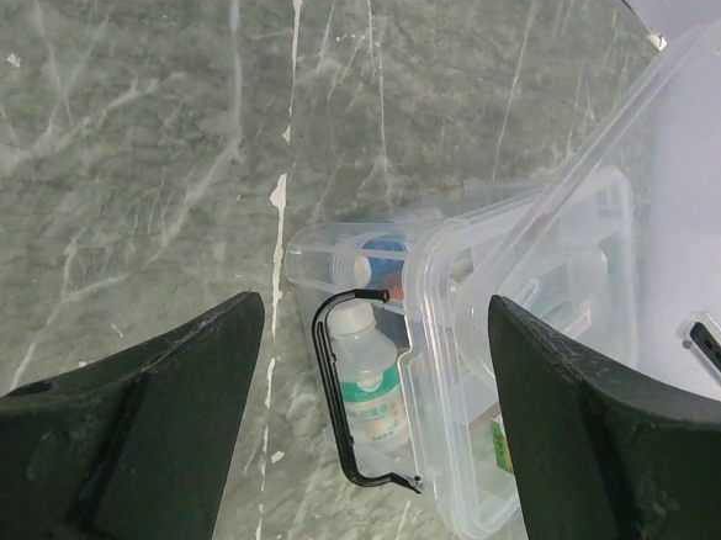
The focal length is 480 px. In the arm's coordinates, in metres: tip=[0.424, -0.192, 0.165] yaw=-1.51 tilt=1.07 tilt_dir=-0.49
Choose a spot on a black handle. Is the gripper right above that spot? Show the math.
Black handle: pixel (322, 342)
Spot straight below the gripper: (201, 276)
Error right in the image: about 0.033 m
Error up in the image: about -0.030 m
Image right, in the arm's axes = (cos(yaw), sin(yaw)) = (cos(-1.51), sin(-1.51)) = (0.061, -0.998)
Image up, in the arm's axes = (-sin(yaw), cos(yaw)) = (0.998, 0.061)
Move = error right * image right + error up * image up = 0.033 * (0.061, -0.998) + (-0.030) * (0.998, 0.061) = (-0.028, -0.035) m
New position = tip + move = (0.424, -0.192) + (-0.028, -0.035) = (0.396, -0.227) m
Distance to move = sqrt((-0.028)^2 + (-0.035)^2) = 0.045 m
Lined up (within 0.02 m)? 0.045 >= 0.02, so no
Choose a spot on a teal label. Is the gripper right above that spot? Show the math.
Teal label: pixel (365, 391)
Spot straight below the gripper: (201, 276)
Error right in the image: about 0.081 m
Error up in the image: about -0.071 m
Image right, in the arm's axes = (cos(yaw), sin(yaw)) = (cos(-1.51), sin(-1.51)) = (0.061, -0.998)
Image up, in the arm's axes = (-sin(yaw), cos(yaw)) = (0.998, 0.061)
Move = error right * image right + error up * image up = 0.081 * (0.061, -0.998) + (-0.071) * (0.998, 0.061) = (-0.066, -0.085) m
New position = tip + move = (0.424, -0.192) + (-0.066, -0.085) = (0.358, -0.277) m
Distance to move = sqrt((-0.066)^2 + (-0.085)^2) = 0.108 m
Lined up (within 0.02 m)? 0.108 >= 0.02, so no
